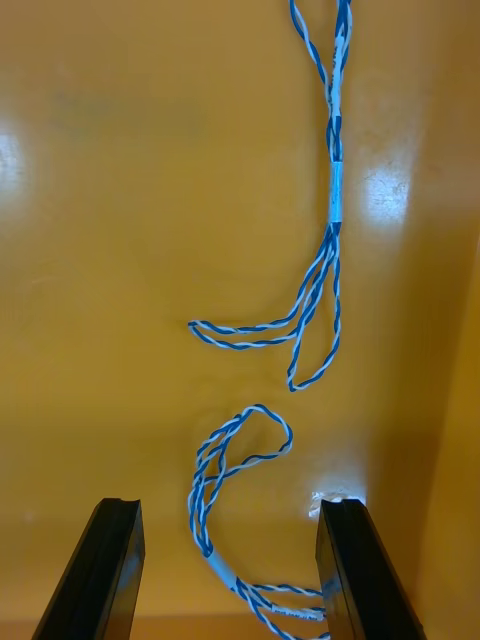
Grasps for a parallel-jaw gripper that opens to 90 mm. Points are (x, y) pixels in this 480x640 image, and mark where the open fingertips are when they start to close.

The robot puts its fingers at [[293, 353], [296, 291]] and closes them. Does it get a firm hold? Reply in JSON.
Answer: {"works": false, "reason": "finger_hits_object"}

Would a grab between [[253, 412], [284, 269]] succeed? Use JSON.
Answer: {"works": true}

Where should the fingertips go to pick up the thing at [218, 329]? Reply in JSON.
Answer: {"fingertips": [[243, 359], [252, 287]]}

